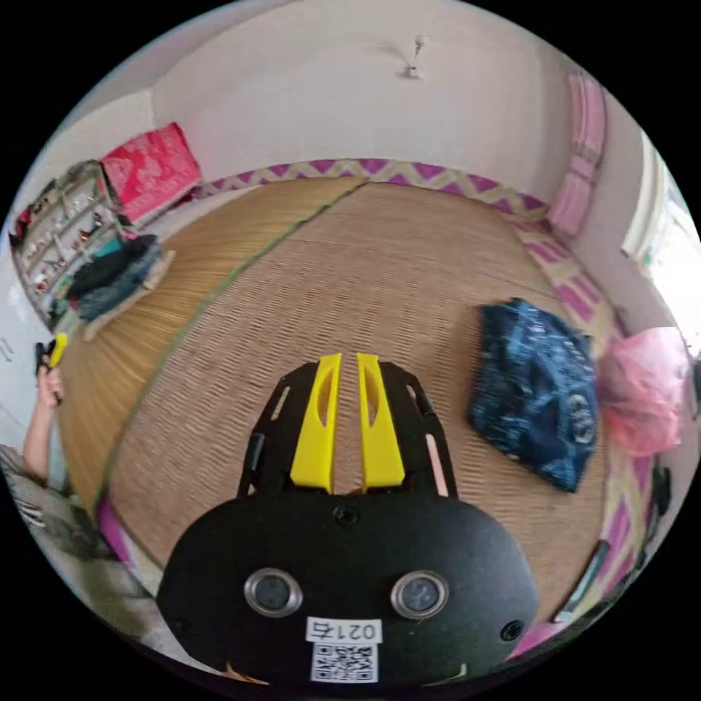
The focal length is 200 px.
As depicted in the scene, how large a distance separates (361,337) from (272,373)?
0.167 meters

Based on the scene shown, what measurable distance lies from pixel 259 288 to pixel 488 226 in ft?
3.361

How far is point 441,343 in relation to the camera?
363 millimetres

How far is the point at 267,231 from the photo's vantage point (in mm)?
650

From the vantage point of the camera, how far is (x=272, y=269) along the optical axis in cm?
50.2

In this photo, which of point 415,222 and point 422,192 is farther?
point 422,192

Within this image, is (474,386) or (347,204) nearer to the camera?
(474,386)

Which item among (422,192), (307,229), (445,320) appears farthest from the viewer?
(422,192)

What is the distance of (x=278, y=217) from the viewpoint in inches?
28.83

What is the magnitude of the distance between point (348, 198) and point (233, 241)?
2.056 feet

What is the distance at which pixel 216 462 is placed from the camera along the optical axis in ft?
0.787

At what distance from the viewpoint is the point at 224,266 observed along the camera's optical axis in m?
0.527

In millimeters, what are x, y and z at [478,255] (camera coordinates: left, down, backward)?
(-412, -335, -558)

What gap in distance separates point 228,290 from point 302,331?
26.9cm

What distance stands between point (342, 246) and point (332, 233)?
109 mm

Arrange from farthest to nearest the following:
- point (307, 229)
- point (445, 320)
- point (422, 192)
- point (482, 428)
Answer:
point (422, 192) > point (307, 229) > point (445, 320) > point (482, 428)

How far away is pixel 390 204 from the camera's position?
83.0 centimetres

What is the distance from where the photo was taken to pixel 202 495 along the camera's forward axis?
21.0cm

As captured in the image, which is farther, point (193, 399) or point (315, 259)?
point (315, 259)

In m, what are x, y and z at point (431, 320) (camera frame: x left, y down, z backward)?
(-0.158, -0.074, -0.395)

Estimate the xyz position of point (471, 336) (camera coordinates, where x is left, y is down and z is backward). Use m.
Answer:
(-0.235, -0.043, -0.373)

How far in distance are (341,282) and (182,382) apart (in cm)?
40.1

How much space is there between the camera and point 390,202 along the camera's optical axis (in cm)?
84.1
